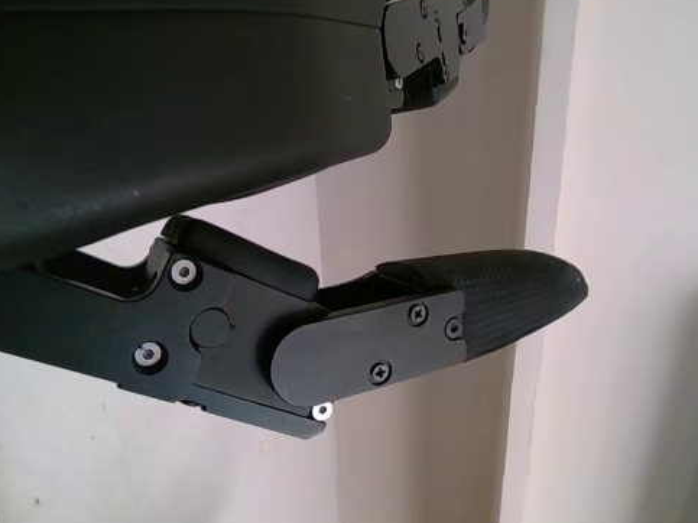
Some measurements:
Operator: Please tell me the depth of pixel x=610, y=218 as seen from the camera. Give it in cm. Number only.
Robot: 37.8
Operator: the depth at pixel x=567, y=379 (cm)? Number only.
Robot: 42.4
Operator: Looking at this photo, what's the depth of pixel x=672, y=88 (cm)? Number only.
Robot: 34.8
